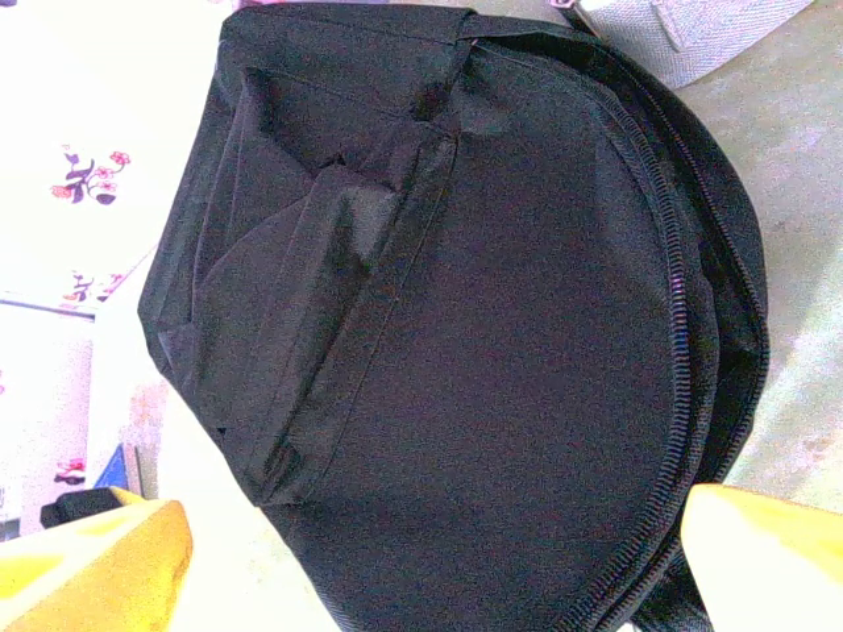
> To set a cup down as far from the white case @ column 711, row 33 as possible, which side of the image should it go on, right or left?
left
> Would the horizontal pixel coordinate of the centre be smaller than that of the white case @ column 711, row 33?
yes
